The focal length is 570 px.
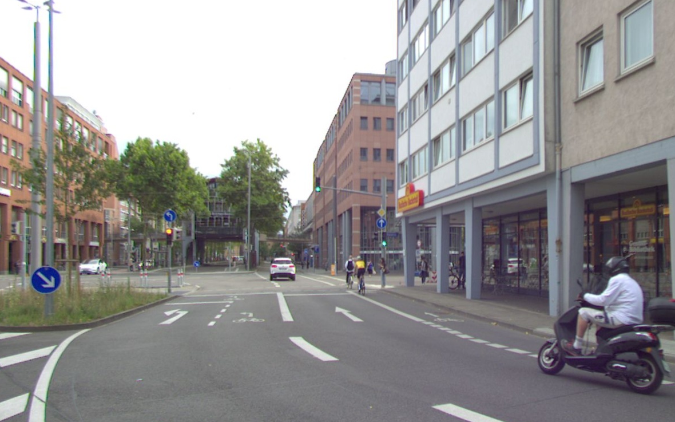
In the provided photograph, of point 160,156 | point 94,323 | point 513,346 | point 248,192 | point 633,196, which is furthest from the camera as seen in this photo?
point 248,192

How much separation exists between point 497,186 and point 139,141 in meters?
64.4

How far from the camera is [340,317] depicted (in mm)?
16073

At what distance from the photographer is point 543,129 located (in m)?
14.5

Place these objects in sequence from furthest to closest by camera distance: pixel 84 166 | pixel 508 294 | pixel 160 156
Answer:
pixel 160 156 → pixel 508 294 → pixel 84 166

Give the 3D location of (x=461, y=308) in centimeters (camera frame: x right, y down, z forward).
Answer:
(407, 309, 1820)

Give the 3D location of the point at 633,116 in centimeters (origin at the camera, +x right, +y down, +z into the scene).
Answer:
(614, -192, 1144)

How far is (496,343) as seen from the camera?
35.0 ft

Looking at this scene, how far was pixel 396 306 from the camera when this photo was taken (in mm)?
20574

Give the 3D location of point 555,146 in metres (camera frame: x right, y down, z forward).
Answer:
(5.67, -1.63, 14.49)

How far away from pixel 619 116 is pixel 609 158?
0.91 metres

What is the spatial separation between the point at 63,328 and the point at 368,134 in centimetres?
4875

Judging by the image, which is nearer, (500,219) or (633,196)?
(633,196)

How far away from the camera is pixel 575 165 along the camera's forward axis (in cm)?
1367

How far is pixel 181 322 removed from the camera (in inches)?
583

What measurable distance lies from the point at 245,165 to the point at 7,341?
71628mm

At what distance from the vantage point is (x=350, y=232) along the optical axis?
64.1 meters

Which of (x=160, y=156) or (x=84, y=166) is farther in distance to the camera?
(x=160, y=156)

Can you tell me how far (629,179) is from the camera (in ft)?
45.0

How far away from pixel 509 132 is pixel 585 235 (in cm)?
415

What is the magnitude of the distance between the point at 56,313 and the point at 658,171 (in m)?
13.9

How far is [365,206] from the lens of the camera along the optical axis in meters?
58.9

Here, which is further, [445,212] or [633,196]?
[445,212]
